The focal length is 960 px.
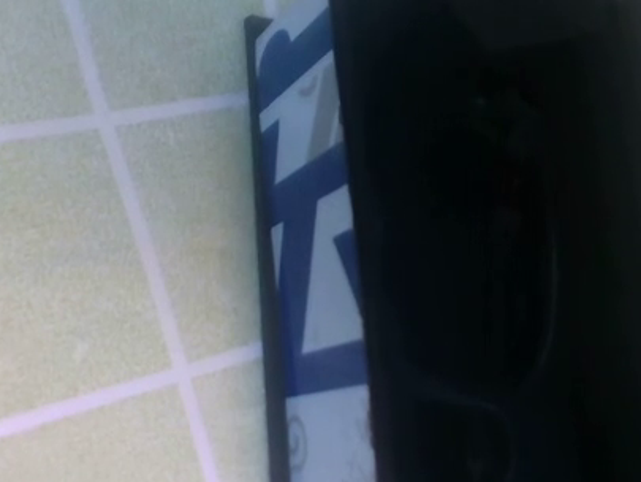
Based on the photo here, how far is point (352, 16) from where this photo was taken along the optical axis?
0.534 feet

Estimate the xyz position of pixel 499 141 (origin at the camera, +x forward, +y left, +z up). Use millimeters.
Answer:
(174, -32, 18)

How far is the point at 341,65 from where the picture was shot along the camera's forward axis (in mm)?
161

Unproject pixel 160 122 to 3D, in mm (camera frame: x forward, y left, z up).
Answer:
(185, 30, 22)

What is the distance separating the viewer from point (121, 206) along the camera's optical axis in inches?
7.00

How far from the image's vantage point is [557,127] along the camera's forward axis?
177 mm

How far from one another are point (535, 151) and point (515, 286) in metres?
0.03

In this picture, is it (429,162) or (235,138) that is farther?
(235,138)

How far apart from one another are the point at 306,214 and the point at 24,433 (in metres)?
0.06

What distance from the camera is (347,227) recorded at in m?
0.16

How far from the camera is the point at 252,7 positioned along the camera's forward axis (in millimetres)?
198

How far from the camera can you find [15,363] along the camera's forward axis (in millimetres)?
165

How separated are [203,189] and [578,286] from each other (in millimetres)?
72

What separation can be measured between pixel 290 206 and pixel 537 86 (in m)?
0.05

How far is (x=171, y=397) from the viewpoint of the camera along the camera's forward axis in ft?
0.57

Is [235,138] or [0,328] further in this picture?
[235,138]

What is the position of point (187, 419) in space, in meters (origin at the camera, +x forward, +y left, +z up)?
(0.174, 0.024, -0.032)

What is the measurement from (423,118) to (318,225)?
0.085 feet

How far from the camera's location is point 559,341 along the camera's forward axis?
0.17m

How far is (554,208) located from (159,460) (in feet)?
0.28

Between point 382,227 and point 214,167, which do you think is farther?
point 214,167
